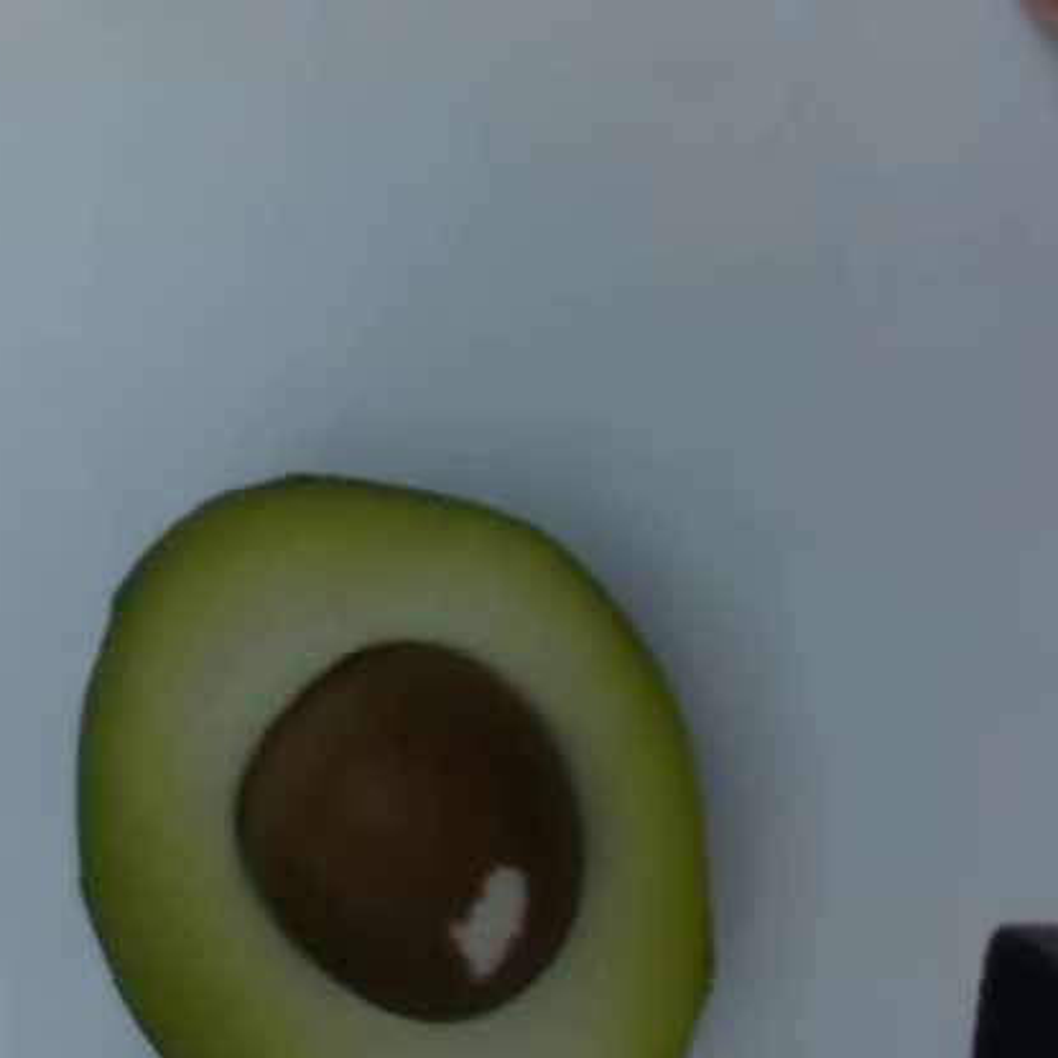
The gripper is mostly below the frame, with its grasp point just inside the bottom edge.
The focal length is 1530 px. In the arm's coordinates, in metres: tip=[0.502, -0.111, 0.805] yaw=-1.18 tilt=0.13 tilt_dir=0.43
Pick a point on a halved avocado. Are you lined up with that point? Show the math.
Halved avocado: pixel (391, 842)
Where the gripper would land: (373, 838)
Offset right in the image ≈ 0.002 m
Offset up in the image ≈ 0.000 m
Image right, in the arm's axes = (cos(yaw), sin(yaw)) = (cos(-1.18), sin(-1.18)) = (0.381, -0.925)
Image up, in the arm's axes = (-sin(yaw), cos(yaw)) = (0.925, 0.381)
Move = offset right × image right + offset up × image up = 0.002 × (0.381, -0.925) + 0.000 × (0.925, 0.381) = (0.001, -0.002) m
Goal = tip + move = (0.502, -0.111) + (0.001, -0.002) = (0.503, -0.113) m
Distance to move = √(0.001² + (-0.002)²) = 0.002 m
Lined up (within 0.02 m)? 0.002 < 0.02, so yes
